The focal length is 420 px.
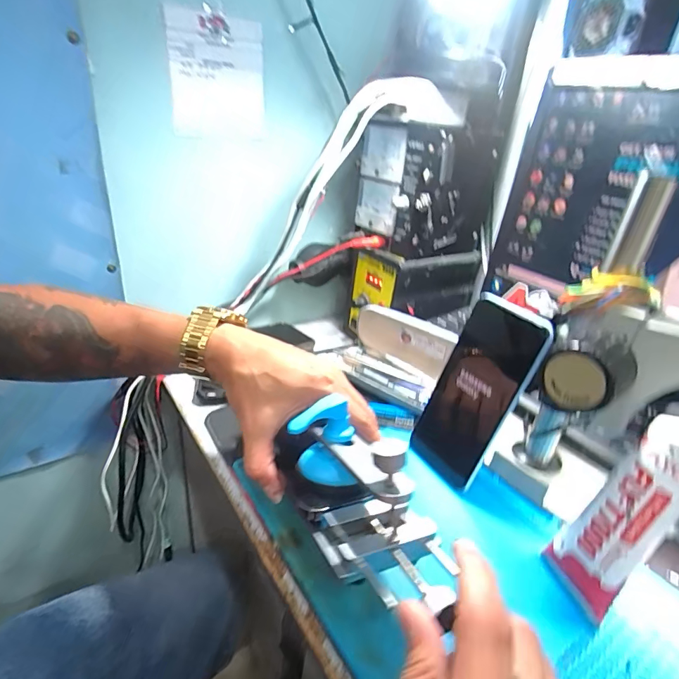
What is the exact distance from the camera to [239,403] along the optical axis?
314 mm

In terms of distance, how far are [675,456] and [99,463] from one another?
656 millimetres

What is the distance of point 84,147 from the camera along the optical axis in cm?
40.6

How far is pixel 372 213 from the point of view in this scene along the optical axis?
542mm

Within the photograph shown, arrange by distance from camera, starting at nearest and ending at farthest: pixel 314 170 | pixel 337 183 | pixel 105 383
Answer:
1. pixel 314 170
2. pixel 105 383
3. pixel 337 183

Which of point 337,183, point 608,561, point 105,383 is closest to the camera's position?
point 608,561

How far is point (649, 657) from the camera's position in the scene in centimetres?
26.7

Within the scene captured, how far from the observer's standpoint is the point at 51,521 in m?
0.580

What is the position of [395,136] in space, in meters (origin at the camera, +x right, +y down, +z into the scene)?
(0.064, -0.234, 0.501)

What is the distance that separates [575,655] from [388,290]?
0.388m

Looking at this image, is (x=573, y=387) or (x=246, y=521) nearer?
(x=573, y=387)

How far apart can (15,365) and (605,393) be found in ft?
1.441

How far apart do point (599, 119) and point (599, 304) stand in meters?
0.238

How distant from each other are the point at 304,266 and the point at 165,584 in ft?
1.396

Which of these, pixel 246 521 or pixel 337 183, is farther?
pixel 337 183

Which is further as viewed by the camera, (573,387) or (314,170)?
(314,170)

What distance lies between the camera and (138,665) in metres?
0.409

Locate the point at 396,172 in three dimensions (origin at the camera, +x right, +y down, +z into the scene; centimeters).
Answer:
(6.8, -19.7, 51.2)

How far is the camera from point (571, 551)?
293mm

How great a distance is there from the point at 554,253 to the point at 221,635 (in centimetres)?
62.6

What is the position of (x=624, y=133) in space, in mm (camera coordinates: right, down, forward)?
(268, -194, 407)

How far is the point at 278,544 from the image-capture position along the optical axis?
1.041 ft

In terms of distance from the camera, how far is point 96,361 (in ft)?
1.137
